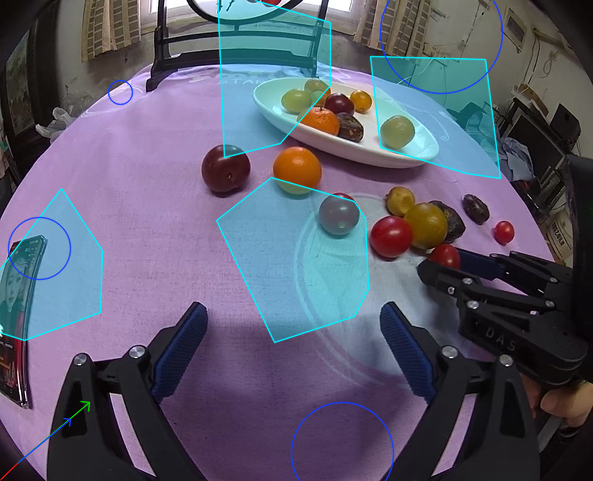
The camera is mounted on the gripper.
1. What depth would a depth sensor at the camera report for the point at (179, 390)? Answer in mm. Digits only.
92
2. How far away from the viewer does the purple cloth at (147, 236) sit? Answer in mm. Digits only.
140
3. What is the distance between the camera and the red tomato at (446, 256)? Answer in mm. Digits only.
144
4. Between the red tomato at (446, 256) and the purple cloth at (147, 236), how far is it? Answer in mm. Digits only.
221
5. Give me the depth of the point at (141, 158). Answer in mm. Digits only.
185
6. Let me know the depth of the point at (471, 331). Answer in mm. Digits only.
81
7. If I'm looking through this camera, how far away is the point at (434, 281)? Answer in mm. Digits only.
140
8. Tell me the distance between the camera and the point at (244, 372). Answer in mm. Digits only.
105
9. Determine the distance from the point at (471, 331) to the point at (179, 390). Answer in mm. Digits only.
154
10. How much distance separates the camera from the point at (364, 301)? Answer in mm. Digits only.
139
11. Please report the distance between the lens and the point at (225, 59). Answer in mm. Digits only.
353
